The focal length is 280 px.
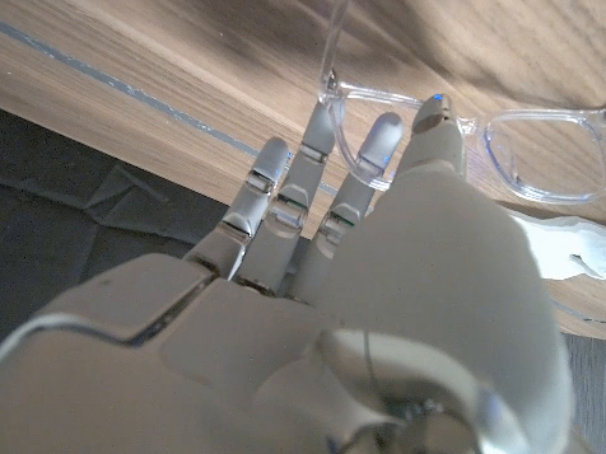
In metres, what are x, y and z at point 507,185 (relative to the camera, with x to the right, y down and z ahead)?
(0.154, -0.029, 0.204)

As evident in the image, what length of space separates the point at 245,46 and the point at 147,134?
230 millimetres

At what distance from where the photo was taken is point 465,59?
0.435ft

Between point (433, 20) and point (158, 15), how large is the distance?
0.153 metres

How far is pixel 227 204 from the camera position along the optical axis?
1.787ft

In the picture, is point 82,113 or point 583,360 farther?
point 583,360

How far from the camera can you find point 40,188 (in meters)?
0.467

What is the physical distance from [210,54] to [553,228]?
294 millimetres

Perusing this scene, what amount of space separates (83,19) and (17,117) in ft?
1.294

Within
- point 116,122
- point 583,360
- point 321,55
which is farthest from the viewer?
point 583,360

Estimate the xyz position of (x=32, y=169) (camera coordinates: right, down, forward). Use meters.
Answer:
(-0.416, -0.081, 0.467)

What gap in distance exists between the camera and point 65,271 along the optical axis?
0.464 m

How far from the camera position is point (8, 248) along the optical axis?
1.467 feet

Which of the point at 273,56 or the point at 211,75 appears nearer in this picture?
the point at 273,56

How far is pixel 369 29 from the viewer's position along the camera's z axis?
13.7cm

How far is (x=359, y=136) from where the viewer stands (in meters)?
0.210

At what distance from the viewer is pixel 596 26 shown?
0.103 metres

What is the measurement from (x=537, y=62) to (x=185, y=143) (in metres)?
0.322

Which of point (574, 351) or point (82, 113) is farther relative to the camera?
point (574, 351)

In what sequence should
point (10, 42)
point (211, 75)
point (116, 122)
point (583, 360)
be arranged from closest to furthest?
point (211, 75) < point (10, 42) < point (116, 122) < point (583, 360)

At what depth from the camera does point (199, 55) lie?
193 mm

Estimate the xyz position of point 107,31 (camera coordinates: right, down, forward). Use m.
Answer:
(-0.130, -0.121, 0.203)
